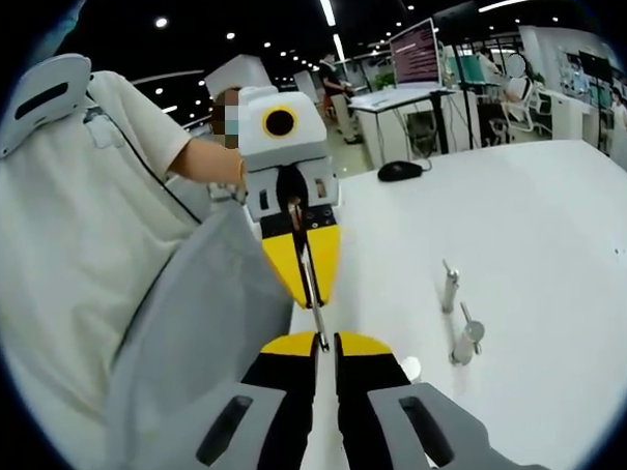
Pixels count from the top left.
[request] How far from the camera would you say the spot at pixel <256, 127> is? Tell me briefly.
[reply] That's 156 millimeters.
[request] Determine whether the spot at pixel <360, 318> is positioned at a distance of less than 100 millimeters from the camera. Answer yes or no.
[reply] No
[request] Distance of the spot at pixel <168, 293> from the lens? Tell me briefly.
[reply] About 219 millimeters.
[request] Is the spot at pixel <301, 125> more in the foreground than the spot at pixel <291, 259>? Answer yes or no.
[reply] No
